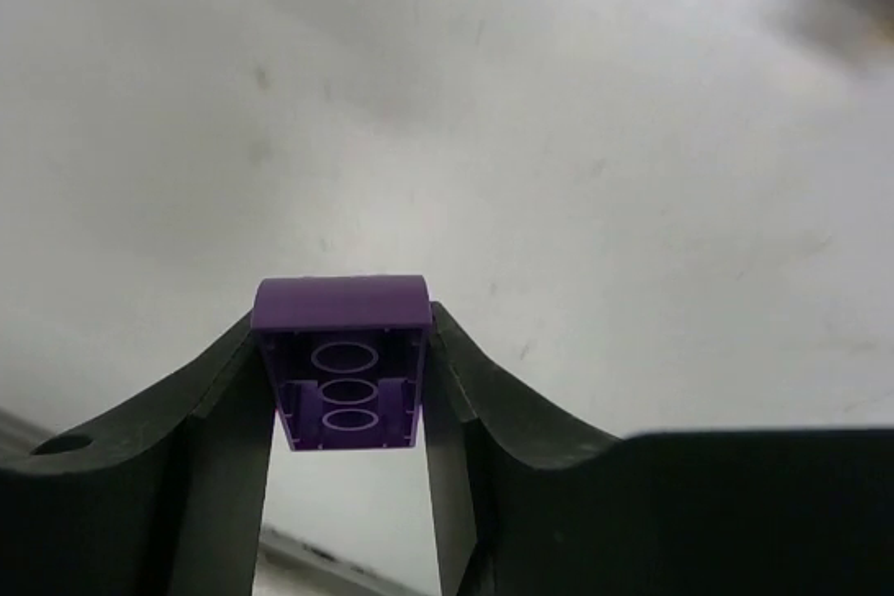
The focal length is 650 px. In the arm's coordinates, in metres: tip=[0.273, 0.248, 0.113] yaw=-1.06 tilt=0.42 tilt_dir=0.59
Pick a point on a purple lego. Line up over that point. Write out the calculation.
Purple lego: pixel (341, 307)
Spot straight below the gripper: (350, 317)
Error right in the image ~ -0.001 m
Error up in the image ~ 0.013 m
Image right, in the arm's axes = (cos(yaw), sin(yaw)) = (cos(-1.06), sin(-1.06)) = (0.489, -0.872)
Image up, in the arm's axes = (-sin(yaw), cos(yaw)) = (0.872, 0.489)
Move = error right * image right + error up * image up = -0.001 * (0.489, -0.872) + 0.013 * (0.872, 0.489) = (0.011, 0.007) m
New position = tip + move = (0.273, 0.248) + (0.011, 0.007) = (0.284, 0.255) m
Length of the move = sqrt(0.011**2 + 0.007**2) = 0.013 m
Lined up already (within 0.02 m)? 0.013 < 0.02, so yes
